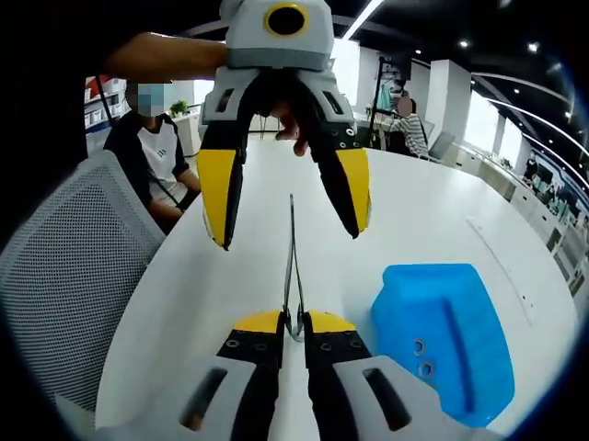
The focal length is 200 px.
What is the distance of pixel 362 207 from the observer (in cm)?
9.9

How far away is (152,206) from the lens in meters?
0.544

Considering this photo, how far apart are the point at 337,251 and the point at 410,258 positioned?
0.341 feet

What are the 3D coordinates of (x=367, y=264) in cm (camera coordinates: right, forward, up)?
(8.6, 21.8, -4.7)

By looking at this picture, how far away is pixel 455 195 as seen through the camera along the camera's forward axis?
0.415 metres

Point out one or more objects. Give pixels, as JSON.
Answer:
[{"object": "thin steel tweezers", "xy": [292, 257]}]

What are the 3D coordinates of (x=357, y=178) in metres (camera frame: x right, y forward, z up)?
(0.034, 0.100, 0.025)

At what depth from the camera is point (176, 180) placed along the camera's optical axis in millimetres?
699

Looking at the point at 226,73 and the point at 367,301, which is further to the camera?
the point at 367,301

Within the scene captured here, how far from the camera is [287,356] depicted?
0.132 metres

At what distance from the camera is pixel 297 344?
5.57 inches

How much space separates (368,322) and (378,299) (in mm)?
26

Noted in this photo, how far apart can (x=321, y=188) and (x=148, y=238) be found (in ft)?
1.010

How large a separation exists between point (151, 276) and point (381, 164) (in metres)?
0.602

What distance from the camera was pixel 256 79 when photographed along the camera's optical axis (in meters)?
0.104

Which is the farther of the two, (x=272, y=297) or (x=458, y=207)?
(x=458, y=207)

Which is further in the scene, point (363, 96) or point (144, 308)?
point (363, 96)

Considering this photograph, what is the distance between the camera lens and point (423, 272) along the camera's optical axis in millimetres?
146
